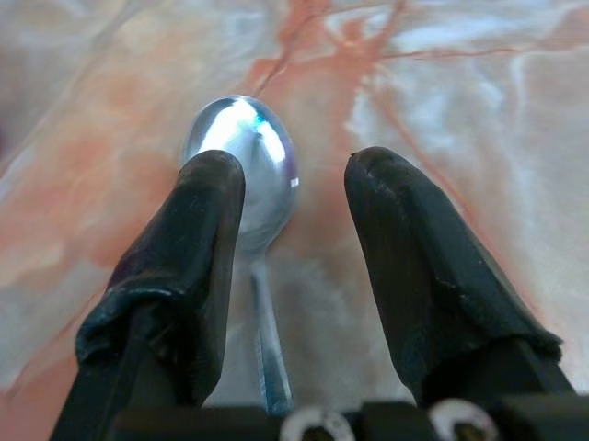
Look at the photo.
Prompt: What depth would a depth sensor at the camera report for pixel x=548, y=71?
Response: ~0.170 metres

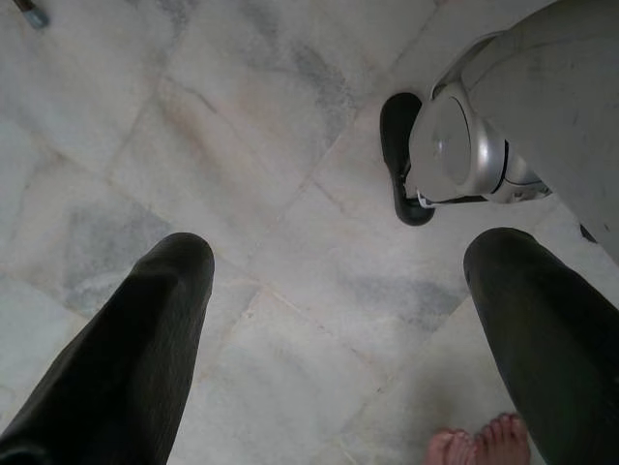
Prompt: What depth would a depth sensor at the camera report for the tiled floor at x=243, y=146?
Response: ~0.596 metres

